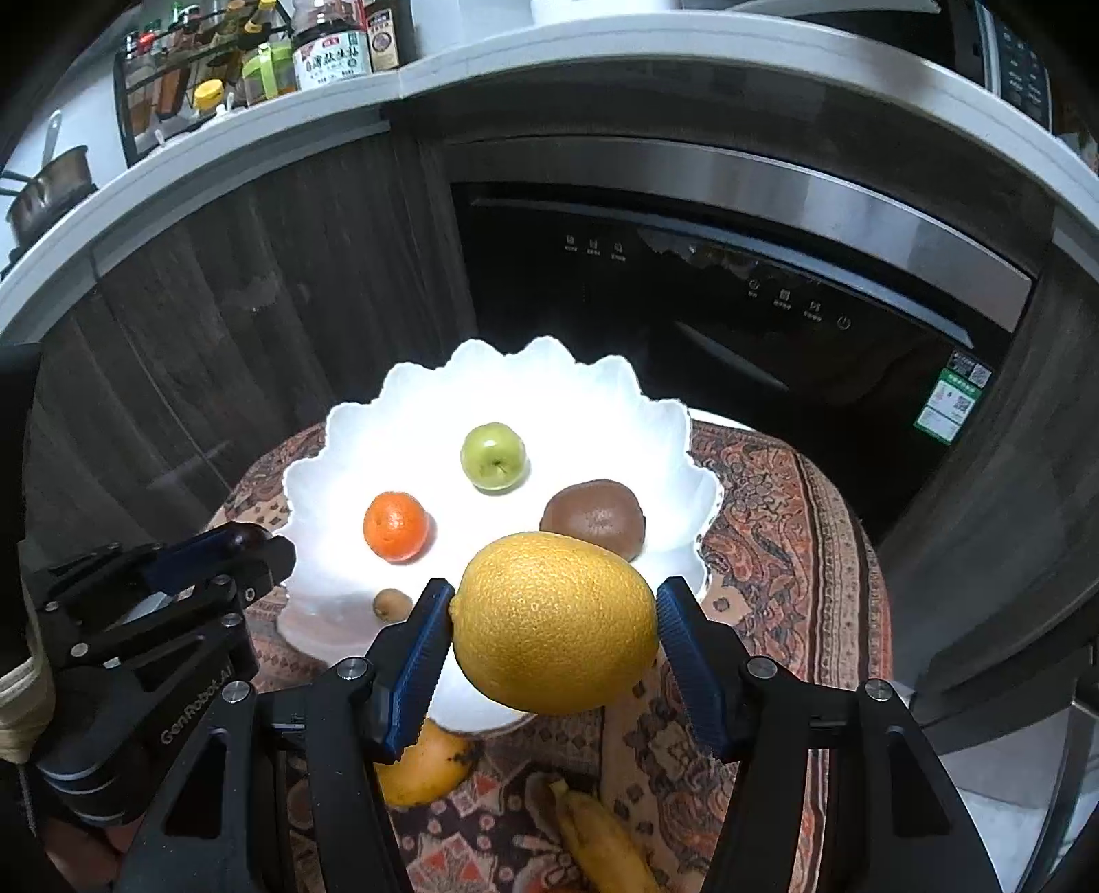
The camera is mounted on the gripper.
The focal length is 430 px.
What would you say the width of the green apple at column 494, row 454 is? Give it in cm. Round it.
Something like 5 cm.
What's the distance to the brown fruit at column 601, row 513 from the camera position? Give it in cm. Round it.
Approximately 24 cm.
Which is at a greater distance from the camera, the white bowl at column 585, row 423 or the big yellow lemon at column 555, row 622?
Probably the white bowl.
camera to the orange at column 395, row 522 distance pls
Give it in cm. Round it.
That's 26 cm.
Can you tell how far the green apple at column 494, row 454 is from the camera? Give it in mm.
289 mm.
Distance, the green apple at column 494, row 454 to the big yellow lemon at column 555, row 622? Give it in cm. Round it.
My estimate is 20 cm.
